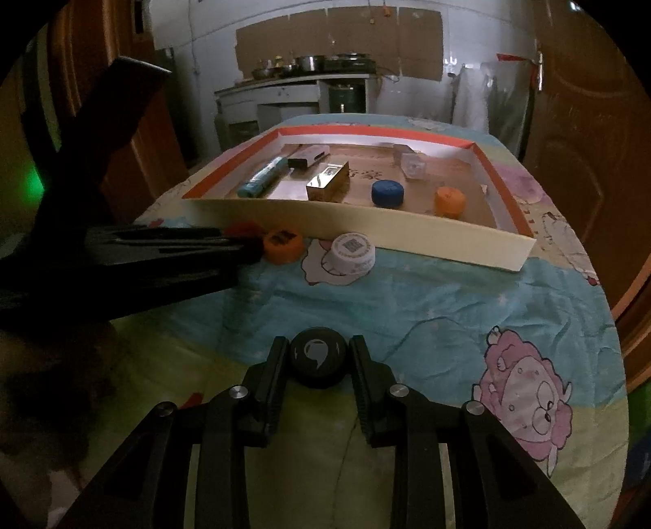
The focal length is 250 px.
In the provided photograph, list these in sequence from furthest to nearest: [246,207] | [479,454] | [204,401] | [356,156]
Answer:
[356,156] > [246,207] > [204,401] > [479,454]

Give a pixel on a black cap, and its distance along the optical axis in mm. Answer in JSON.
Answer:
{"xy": [318, 359], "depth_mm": 112}

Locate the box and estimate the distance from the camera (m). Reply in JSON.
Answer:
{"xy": [366, 227], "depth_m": 0.168}

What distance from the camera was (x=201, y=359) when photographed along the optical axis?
0.129 m

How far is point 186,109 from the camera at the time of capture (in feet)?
6.591

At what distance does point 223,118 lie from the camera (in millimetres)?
1663

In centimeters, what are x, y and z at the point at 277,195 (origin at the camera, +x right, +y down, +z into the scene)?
(-4.3, -8.3, 24.0)

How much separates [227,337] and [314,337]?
0.182ft

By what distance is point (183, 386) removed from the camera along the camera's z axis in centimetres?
11.7

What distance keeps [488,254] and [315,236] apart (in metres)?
0.129

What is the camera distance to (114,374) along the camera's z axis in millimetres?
119

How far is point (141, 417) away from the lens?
102 mm

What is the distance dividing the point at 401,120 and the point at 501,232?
0.487 m

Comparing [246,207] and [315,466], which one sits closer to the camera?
[315,466]

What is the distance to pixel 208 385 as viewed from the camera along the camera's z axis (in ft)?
0.386

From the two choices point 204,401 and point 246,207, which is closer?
point 204,401

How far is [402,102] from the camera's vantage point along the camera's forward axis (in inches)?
60.73

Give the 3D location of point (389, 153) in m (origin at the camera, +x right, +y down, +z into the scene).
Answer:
(0.091, -0.167, 0.299)

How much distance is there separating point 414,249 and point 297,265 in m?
0.083
